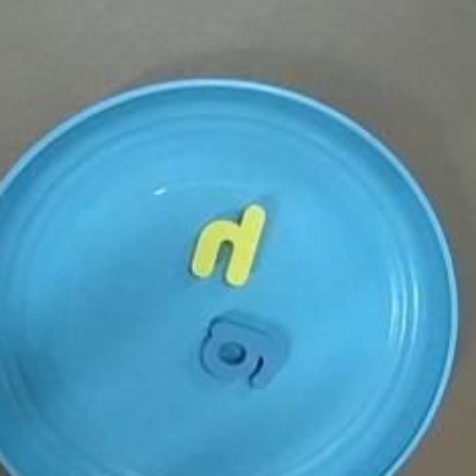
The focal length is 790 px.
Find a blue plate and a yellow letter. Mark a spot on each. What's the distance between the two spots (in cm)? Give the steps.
Blue plate: at (86, 436), depth ≈ 33.0 cm
Yellow letter: at (240, 242), depth ≈ 31.3 cm
Difference in the image plane ≈ 10.5 cm
Depth difference = 33.0 - 31.3 = 1.7 cm
Distance = √(difference in the image plane² + depth difference²) = √(10.5² + 1.7²) = 10.6 cm
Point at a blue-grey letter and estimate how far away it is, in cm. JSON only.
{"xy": [240, 349], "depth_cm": 33.2}
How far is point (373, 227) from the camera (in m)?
0.325
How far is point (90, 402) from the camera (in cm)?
32.8
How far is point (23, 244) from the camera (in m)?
0.303
